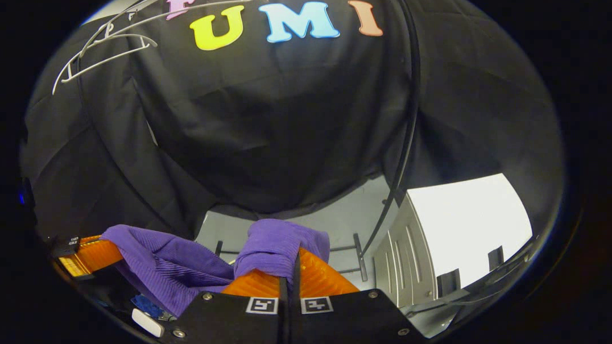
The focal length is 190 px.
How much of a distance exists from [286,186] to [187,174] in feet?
2.216

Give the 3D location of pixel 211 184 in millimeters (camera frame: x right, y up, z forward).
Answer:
(-625, -99, 1092)

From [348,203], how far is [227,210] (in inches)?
33.69

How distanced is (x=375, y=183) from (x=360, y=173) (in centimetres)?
19.6

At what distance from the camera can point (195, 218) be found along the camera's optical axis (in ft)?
3.576

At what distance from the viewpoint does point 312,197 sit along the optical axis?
1.203 meters

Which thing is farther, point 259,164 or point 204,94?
point 259,164

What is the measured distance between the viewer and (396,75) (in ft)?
2.694

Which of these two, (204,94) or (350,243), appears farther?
(350,243)

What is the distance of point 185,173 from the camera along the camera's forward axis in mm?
1025

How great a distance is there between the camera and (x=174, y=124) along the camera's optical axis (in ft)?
2.607

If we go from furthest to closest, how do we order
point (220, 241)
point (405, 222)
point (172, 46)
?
point (220, 241), point (172, 46), point (405, 222)

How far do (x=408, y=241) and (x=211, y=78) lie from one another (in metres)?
1.120

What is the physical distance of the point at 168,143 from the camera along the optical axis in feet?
2.864

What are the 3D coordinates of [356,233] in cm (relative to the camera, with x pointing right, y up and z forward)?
(30.9, -41.8, 100.5)

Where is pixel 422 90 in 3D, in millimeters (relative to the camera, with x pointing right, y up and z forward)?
(690, 522, 799)

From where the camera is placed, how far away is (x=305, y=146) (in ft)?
3.255

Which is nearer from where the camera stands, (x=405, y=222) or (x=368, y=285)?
(x=405, y=222)

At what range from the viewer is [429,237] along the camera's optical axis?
1.121 feet

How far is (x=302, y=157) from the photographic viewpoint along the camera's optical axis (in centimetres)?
102.7

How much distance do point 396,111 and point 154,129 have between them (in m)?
1.505

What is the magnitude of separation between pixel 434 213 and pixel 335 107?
730mm

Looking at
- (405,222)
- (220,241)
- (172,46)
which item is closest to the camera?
(405,222)
